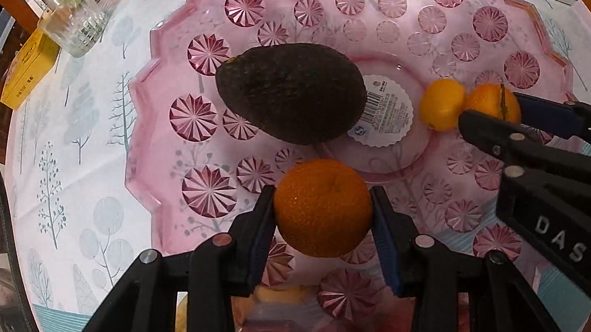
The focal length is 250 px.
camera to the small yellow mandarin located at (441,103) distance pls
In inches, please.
roughly 5.5 in

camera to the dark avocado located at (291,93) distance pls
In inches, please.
roughly 4.5 in

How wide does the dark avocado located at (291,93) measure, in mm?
roughly 51 mm

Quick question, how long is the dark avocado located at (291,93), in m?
roughly 0.080 m

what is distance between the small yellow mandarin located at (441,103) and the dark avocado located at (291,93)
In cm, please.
roughly 9.0 cm

